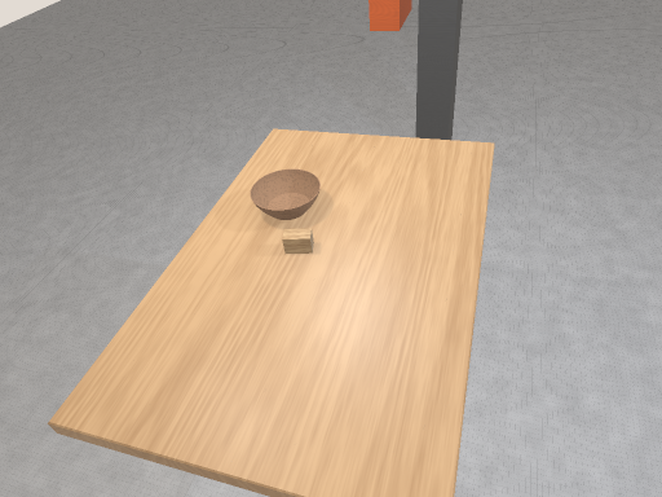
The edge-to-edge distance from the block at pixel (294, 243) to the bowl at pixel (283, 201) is 4 cm.
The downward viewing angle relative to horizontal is 42 degrees.
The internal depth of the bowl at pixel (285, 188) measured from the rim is 4 cm.
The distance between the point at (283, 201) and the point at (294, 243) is 15 cm.
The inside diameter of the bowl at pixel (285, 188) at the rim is 13 cm.
